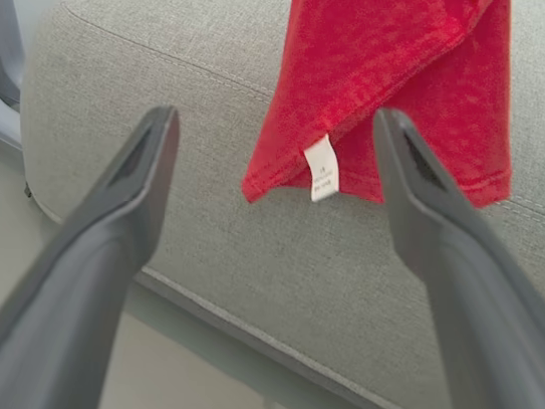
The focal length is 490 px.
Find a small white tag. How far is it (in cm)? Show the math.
Pixel: (322, 168)
Endpoints: (318, 141), (327, 196)
Span in the image = √((327 − 318)² + (196 − 141)²) = 56 px
Physical span ≈ 3.3 cm
Depth = focal length × physical span ÷ span in the image = 490 × 3.3 ÷ 56 = 28.9 cm
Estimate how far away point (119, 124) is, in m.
0.402
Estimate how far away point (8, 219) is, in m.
0.638
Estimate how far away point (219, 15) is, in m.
0.406
